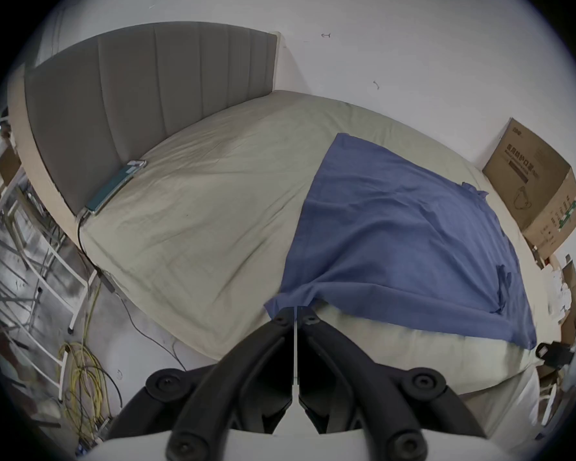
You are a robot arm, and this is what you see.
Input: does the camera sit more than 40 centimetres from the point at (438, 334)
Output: no
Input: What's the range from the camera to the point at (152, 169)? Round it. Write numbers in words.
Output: thirty-one centimetres
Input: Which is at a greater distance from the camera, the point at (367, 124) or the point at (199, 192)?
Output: the point at (367, 124)
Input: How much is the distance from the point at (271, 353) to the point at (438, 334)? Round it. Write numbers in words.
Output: twenty-three centimetres
